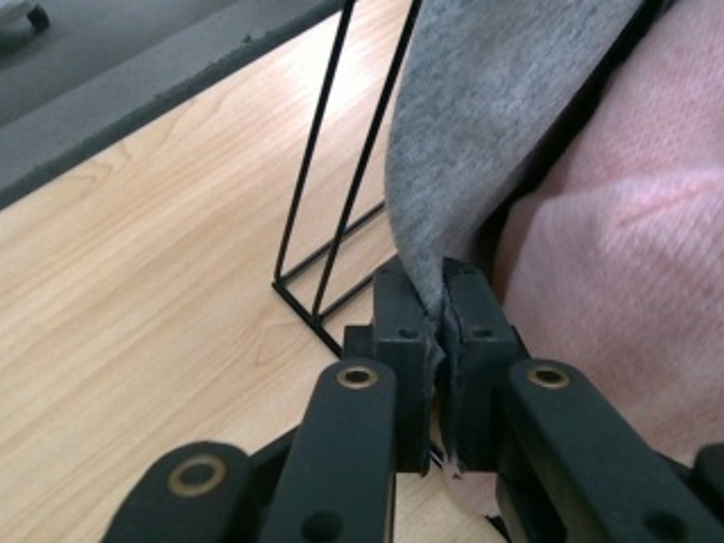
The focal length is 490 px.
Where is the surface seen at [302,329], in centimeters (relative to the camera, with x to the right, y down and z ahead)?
(-2.9, 2.8, 24.0)

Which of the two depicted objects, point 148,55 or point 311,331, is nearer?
point 311,331

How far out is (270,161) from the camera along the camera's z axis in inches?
11.78

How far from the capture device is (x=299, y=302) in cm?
24.7

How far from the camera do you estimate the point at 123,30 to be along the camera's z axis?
139.5cm

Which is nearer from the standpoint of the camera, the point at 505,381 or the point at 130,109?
the point at 505,381

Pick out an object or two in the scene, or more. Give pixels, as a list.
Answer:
- rack wires (354, 186)

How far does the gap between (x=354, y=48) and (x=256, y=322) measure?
22.1 centimetres

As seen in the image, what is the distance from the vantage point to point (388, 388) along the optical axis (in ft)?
0.224

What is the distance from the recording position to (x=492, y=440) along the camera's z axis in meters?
0.078

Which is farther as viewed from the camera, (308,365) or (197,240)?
(197,240)

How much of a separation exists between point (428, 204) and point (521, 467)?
4.6cm

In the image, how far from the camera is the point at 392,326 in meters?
0.085

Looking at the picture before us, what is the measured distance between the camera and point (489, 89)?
0.279 ft

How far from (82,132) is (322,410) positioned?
53.50 inches

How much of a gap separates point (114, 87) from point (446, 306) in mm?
1431

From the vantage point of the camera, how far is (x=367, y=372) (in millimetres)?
73

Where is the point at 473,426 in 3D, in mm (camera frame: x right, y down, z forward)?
(18, 25, 79)
